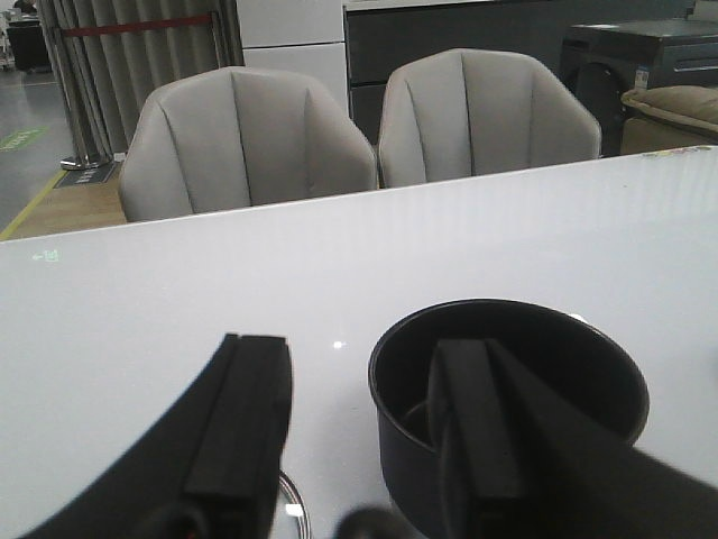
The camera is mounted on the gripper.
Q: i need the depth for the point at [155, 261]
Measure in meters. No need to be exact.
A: 0.72m
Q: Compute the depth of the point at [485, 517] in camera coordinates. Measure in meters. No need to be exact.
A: 0.08m
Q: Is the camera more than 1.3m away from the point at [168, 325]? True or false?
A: false
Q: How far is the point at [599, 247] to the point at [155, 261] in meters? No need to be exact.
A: 0.57m
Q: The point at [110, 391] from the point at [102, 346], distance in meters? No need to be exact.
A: 0.08m
